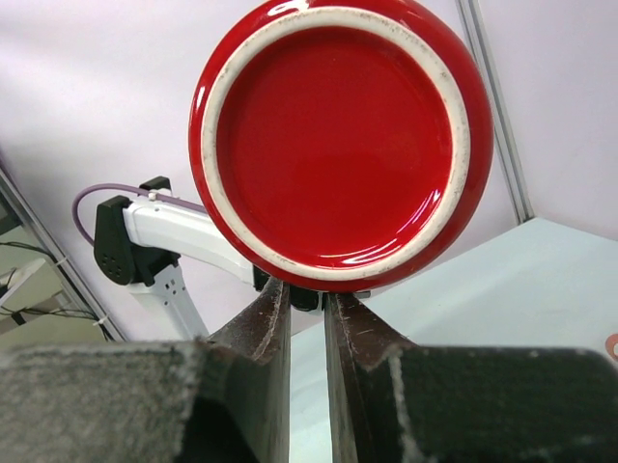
Input: How distant is the surface at column 93, row 101 from the surface at column 223, row 242?
Output: They're about 548 mm apart.
Input: How far is the surface at column 89, row 384 from me, looking through this camera?
Output: 32 mm.
Input: I'd like the distance from the camera to the surface at column 245, row 275.
Output: Its depth is about 389 mm.
Input: Check: the surface at column 315, row 350 nearer than 400 mm to camera?
Output: no
Input: Please determine how far apart the surface at column 292, row 349 and the surface at column 392, row 337 are.
Output: I'd say 792 mm.
